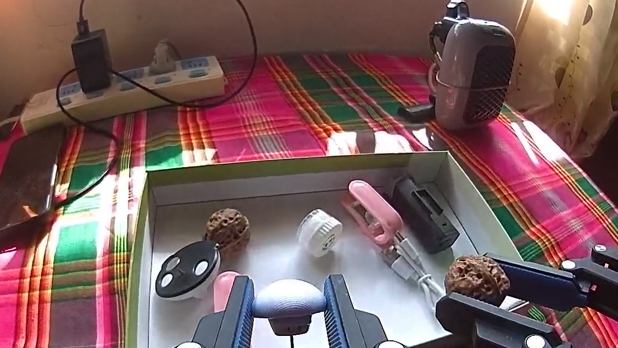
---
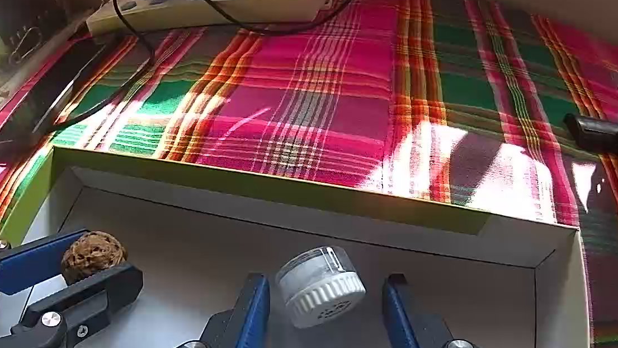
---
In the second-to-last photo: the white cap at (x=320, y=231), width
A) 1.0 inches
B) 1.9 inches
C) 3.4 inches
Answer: A)
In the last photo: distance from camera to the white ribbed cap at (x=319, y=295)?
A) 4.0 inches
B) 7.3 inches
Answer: A)
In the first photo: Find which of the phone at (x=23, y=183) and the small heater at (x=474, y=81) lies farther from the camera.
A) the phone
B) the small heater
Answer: B)
